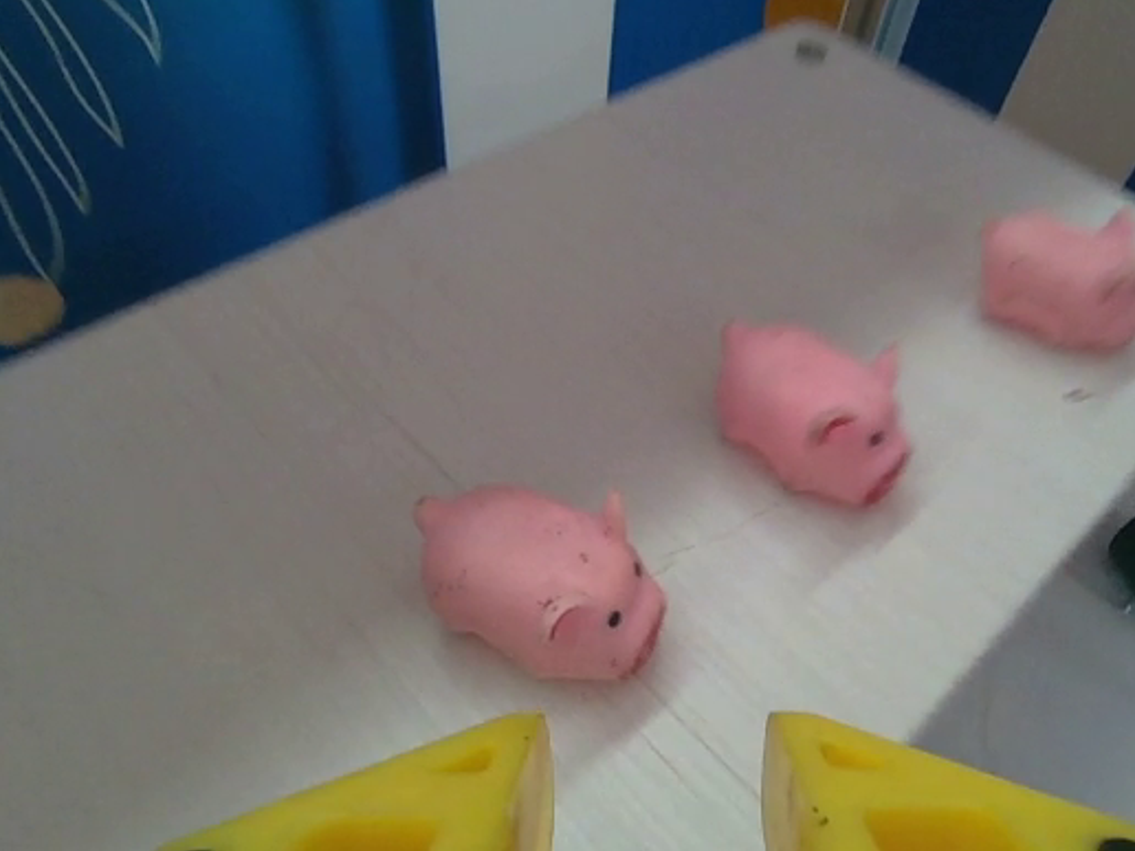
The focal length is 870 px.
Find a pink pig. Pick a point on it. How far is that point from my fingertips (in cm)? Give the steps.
Where the fingertips would meet: at (657, 758), depth ≈ 9.4 cm
Pink pig: at (537, 575), depth ≈ 15.1 cm
Ahead = object depth − fingertip depth = 15.1 − 9.4 = 5.7 cm
Right of the fingertips ≈ -2.0 cm
Down from the fingertips ≈ -1.1 cm
Total distance = √(ahead² + right² + down²) = √(5.7² + (-2.0)² + (-1.1)²) = 6.1 cm
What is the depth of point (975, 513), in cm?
20.2
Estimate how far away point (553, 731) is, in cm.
16.1
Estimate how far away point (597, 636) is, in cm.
15.2
